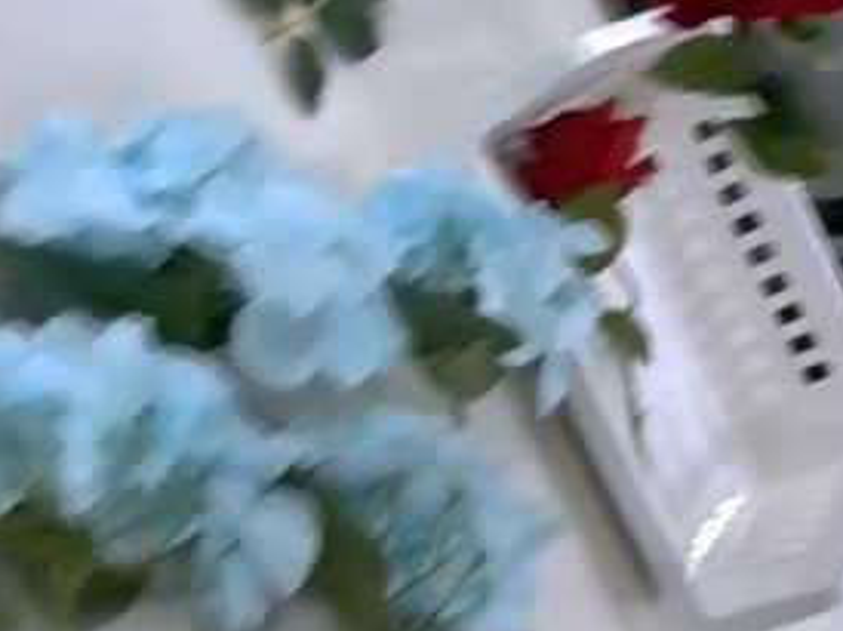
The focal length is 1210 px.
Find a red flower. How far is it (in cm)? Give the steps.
Position in the image: (573, 152)
Edges: (516, 172), (639, 144)
Size in the image = √((639 − 516)² + (172 − 144)²) = 126 px
Real size ≈ 7.9 cm
Distance from the camera = focal length × real size ÷ size in the image = 1210 × 7.9 ÷ 126 = 75.9 cm
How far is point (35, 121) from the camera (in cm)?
51.0
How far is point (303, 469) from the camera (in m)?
0.47
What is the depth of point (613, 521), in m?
0.77
